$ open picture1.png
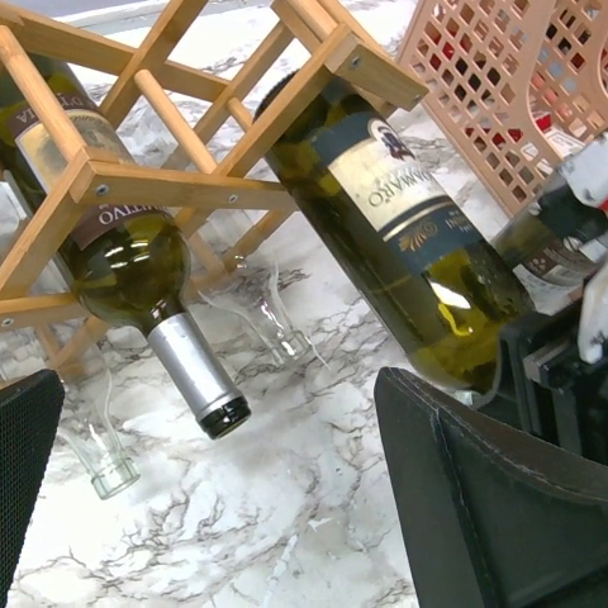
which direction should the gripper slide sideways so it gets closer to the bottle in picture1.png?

right

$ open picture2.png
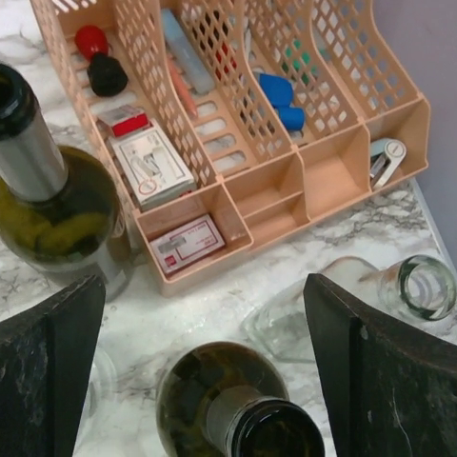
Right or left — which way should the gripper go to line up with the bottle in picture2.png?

left

